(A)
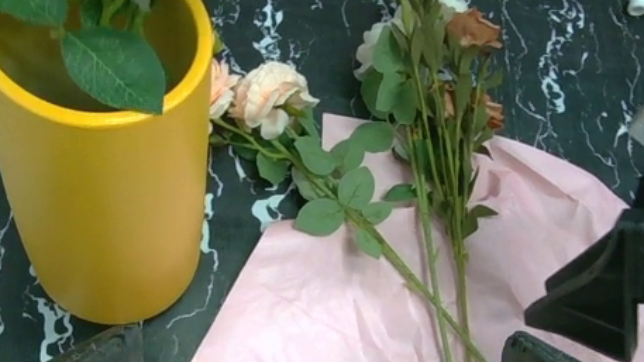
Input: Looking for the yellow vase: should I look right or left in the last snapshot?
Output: left
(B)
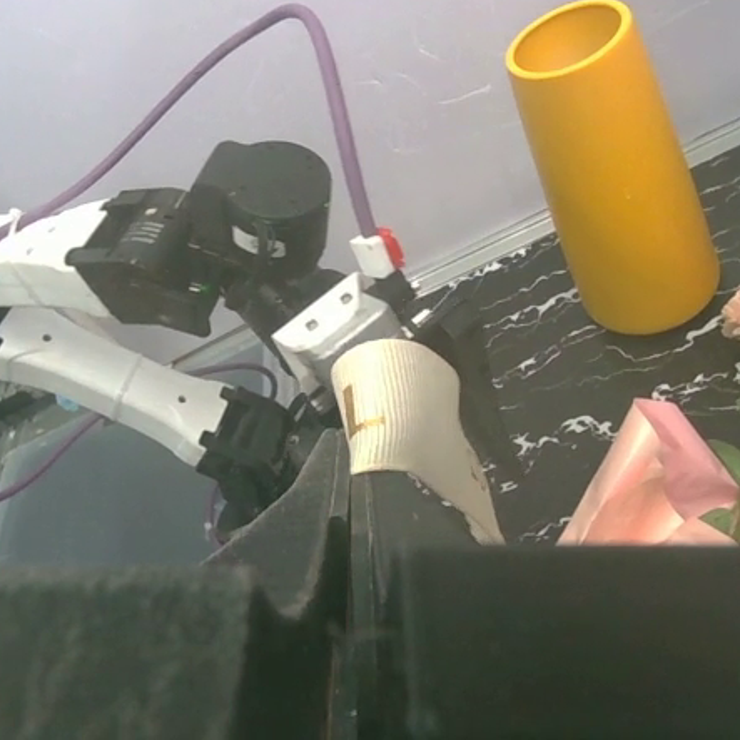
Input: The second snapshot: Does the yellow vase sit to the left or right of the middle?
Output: right
